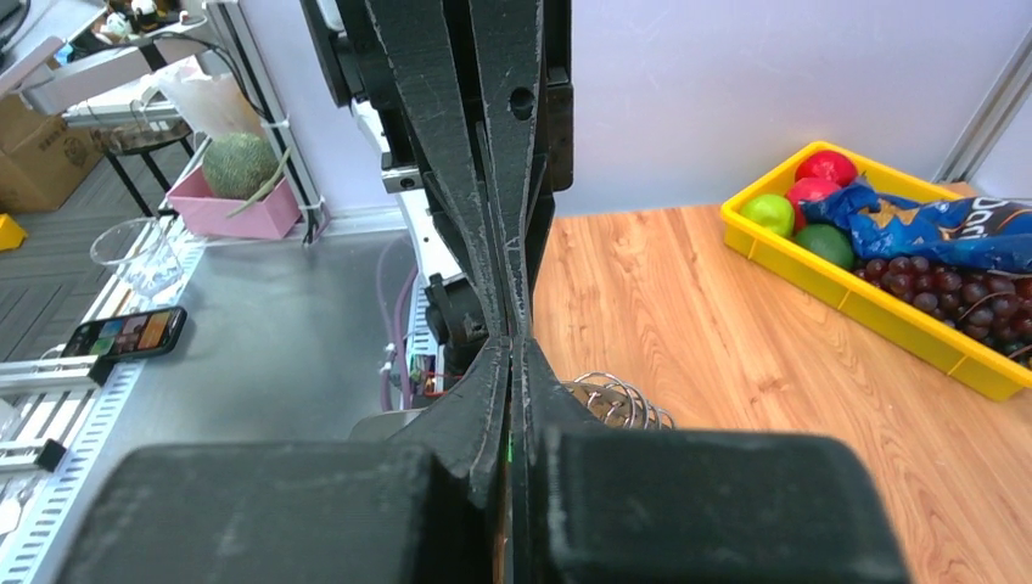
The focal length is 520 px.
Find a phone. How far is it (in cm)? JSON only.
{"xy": [138, 335], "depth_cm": 67.3}
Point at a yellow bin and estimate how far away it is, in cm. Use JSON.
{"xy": [962, 358], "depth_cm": 53.8}
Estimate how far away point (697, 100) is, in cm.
73.4
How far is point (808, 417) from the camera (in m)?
0.546
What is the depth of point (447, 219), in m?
0.205
